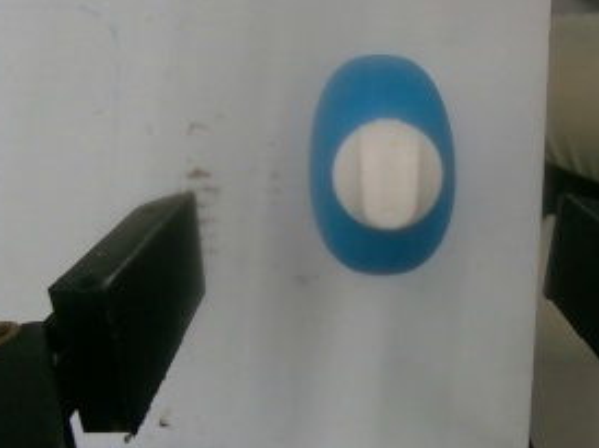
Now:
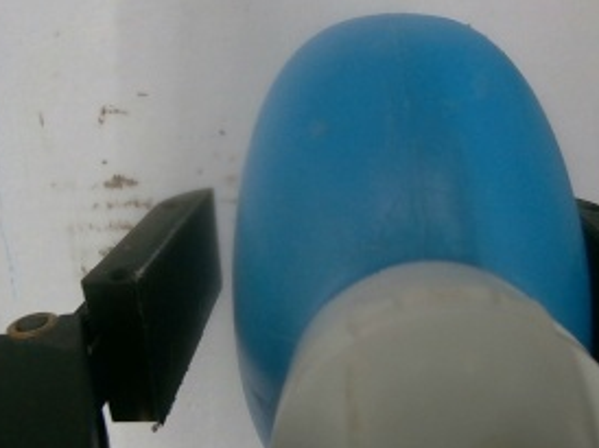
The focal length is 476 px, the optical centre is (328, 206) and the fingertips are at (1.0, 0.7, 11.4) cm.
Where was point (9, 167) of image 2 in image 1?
[122, 160]
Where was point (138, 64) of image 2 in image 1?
[218, 94]
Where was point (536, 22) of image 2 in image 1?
[480, 80]
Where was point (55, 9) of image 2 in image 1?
[168, 58]
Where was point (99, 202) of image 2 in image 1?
[182, 186]
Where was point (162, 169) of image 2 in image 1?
[228, 166]
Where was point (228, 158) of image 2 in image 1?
[274, 160]
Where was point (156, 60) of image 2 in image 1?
[230, 93]
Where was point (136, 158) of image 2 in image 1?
[210, 158]
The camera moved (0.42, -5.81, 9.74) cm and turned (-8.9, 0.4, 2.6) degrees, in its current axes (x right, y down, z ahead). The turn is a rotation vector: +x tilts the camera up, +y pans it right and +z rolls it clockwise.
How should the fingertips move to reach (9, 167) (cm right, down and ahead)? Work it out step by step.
Same point in image 1: (122, 160)
Lens distortion: small
Without the rotation = (122, 160) rotated by (8.9, -0.4, -2.6) degrees = (109, 93)
Shift in x = 109 − 9 = 100 px
Pixels from centre = 109 − 328 = -219 px
Depth = (focal length × move right − pixels from centre × move ahead) ÷ shift = (476 × 0.42 − (-219) × 9.74) ÷ 100 = (199.92 − (-2133.06)) ÷ 100 = 2332.98 ÷ 100 = 23.3 cm
Right of the camera ≈ -15.8 cm
Down from the camera ≈ -1.9 cm
Offset = (right, down, depth) − fingertips = (-15.8, -1.9, 23.3) − (1.0, 0.7, 11.4) = (-16.8, -2.6, 11.9) cm
Between the fingers? no
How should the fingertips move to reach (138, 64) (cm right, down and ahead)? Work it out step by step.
Same point in image 1: (218, 94)
Lens distortion: small
Without the rotation = (218, 94) rotated by (8.9, -0.4, -2.6) degrees = (202, 18)
Shift in x = 202 − 138 = 64 px
Pixels from centre = 202 − 328 = -126 px
Depth = (focal length × move right − pixels from centre × move ahead) ÷ shift = (476 × 0.42 − (-126) × 9.74) ÷ 64 = (199.92 − (-1227.24)) ÷ 64 = 1427.16 ÷ 64 = 22.3 cm
Right of the camera = (x − centre x) × depth ÷ focal length = (138 − 328) × 22.3 ÷ 476 = -8.9 cm
Down from the camera = (y − centre y) × depth ÷ focal length = (64 − 206) × 22.3 ÷ 476 = -6.7 cm
Offset = (right, down, depth) − fingertips = (-8.9, -6.7, 22.3) − (1.0, 0.7, 11.4) = (-9.9, -7.4, 10.9) cm
Between the fingers? no
